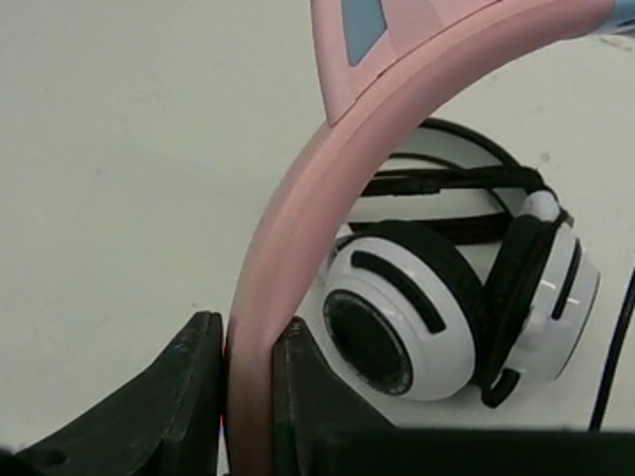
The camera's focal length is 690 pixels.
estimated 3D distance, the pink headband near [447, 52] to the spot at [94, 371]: 33.0 cm
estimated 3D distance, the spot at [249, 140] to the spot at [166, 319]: 15.1 cm
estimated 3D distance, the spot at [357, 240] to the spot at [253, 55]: 23.2 cm
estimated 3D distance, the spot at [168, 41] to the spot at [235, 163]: 13.1 cm
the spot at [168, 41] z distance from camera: 54.0 cm
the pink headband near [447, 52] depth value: 12.6 cm
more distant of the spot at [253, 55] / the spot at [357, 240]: the spot at [253, 55]
